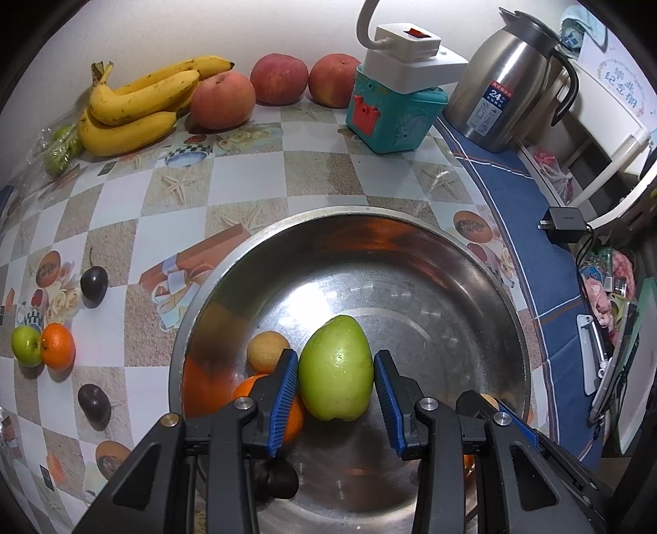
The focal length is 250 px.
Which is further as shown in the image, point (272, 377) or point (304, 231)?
point (304, 231)

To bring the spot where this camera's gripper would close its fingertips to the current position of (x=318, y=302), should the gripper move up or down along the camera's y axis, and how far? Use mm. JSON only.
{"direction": "up", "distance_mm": 26}

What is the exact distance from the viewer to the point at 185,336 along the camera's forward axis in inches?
4.47

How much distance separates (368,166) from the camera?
227mm

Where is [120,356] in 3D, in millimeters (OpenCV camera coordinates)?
(-151, 48, 127)

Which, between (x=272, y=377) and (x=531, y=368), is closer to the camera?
(x=272, y=377)

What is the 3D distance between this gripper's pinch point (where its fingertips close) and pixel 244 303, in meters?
0.06

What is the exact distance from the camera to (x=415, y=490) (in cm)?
12.8

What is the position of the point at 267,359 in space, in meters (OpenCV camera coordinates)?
(-0.035, 0.037, 0.128)

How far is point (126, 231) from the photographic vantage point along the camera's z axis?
15.8cm

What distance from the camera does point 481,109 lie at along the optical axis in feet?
0.85

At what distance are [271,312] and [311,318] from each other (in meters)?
0.03

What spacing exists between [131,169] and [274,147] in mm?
159

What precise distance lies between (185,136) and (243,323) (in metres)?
0.23

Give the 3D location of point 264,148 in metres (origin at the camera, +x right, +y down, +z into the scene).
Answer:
(-0.067, -0.138, 0.213)

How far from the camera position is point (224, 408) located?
0.239ft

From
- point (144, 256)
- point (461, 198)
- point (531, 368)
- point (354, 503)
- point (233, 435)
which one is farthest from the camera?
point (461, 198)

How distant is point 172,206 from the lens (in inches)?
6.83

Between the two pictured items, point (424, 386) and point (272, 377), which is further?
point (424, 386)

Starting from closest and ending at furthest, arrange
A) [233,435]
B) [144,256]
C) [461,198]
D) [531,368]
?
[233,435]
[144,256]
[531,368]
[461,198]

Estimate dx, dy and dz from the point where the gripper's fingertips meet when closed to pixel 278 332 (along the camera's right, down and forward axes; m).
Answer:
(-0.034, -0.008, 0.025)

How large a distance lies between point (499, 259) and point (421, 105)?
0.17 meters

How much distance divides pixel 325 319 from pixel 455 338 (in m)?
0.10

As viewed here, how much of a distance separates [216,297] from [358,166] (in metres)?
0.18

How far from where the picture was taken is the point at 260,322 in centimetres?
15.3

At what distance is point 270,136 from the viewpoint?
22.1 cm

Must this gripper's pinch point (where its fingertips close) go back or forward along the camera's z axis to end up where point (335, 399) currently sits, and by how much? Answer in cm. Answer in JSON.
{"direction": "back", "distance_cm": 2.6}
